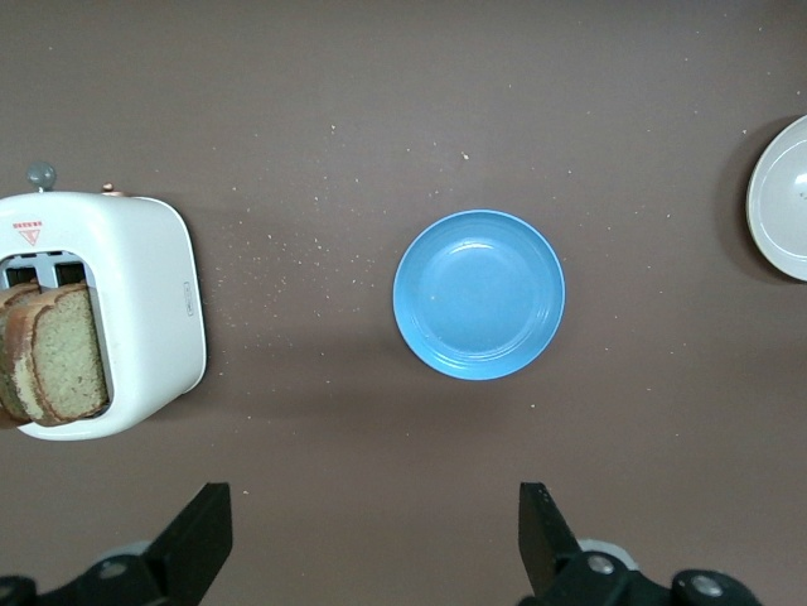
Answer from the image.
**Teleop here, how wide is the blue plate so I can set the jaws? A rough figure will do.**
Roughly 197 mm.

**What's the camera's distance to the blue plate? A rough figure will do.**
That's 578 mm.

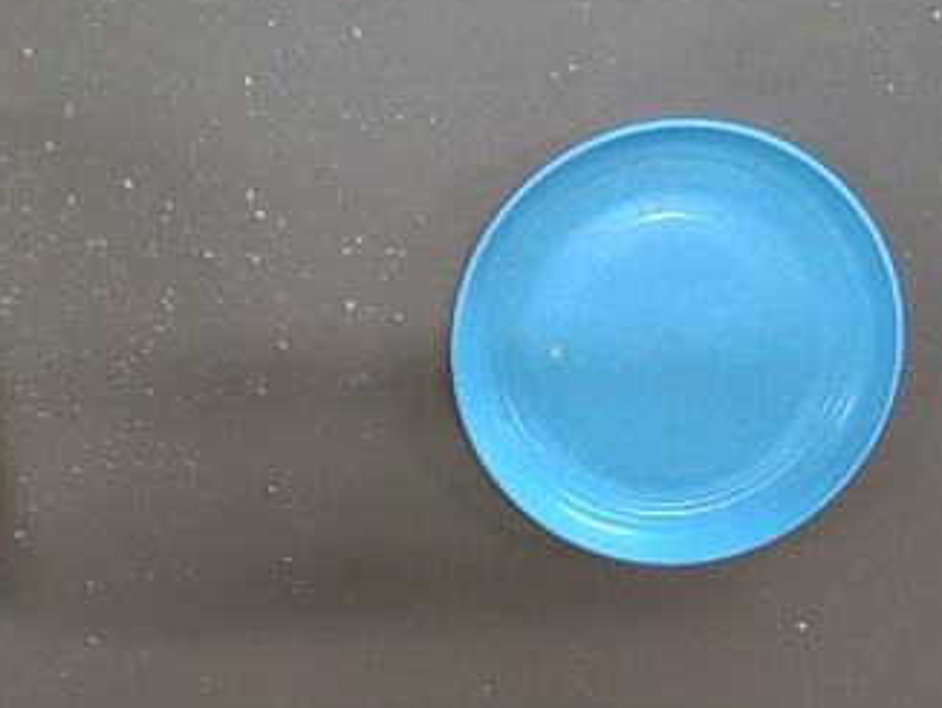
**What's the camera's distance to the blue plate? A rough figure will do.**
That's 505 mm.

